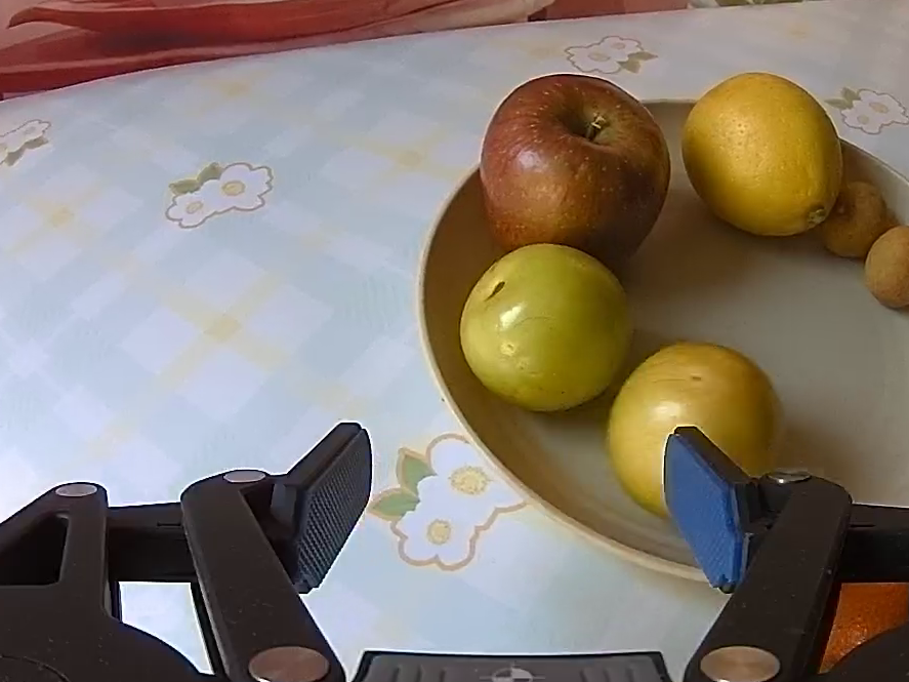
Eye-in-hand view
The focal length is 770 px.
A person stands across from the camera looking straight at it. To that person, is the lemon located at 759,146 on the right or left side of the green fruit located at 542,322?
left
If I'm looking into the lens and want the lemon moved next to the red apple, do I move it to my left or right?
right
